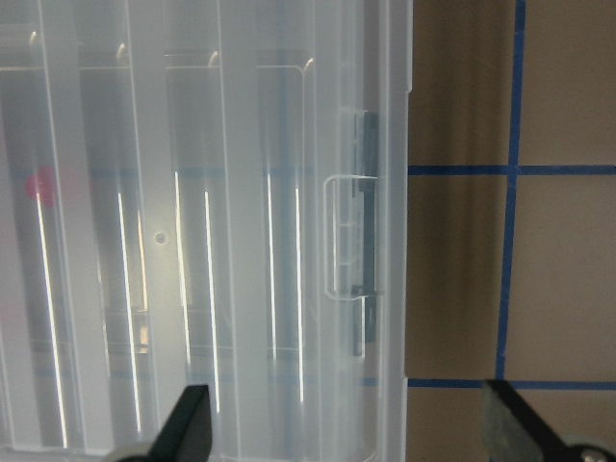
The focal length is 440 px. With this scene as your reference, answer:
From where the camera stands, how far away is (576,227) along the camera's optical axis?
466mm

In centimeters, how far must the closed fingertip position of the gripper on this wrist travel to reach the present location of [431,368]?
37.4

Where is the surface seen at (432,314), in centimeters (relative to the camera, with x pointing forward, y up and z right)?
(49.0, -9.5, 13.1)

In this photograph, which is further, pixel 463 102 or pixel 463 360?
pixel 463 360

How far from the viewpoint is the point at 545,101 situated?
0.45m

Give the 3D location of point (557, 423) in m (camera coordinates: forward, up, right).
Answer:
(0.503, -0.222, 0.277)

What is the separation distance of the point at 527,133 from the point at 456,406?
12.20 inches

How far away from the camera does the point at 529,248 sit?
1.550 ft

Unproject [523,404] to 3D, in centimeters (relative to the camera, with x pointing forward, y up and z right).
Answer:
(12.6, -5.0, 6.0)

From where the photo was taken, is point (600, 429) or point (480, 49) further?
point (600, 429)

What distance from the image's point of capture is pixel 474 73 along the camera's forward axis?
0.45 m

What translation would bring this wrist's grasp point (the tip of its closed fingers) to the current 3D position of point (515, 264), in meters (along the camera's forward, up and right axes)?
(0.316, 0.021, 0.205)

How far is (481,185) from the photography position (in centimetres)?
46.5

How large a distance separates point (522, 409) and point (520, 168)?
1.270 ft

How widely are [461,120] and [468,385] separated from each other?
0.29 meters

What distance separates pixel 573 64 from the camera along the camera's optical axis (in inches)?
17.37

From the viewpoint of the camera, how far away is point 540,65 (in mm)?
443

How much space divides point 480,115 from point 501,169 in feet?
0.20

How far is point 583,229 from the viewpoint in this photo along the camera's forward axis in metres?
0.47

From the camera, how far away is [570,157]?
0.46 metres

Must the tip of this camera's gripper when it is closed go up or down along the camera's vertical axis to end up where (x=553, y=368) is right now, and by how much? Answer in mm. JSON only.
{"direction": "down", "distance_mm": 96}

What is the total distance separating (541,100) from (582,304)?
0.22 m

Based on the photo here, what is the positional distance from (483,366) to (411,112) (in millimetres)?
291
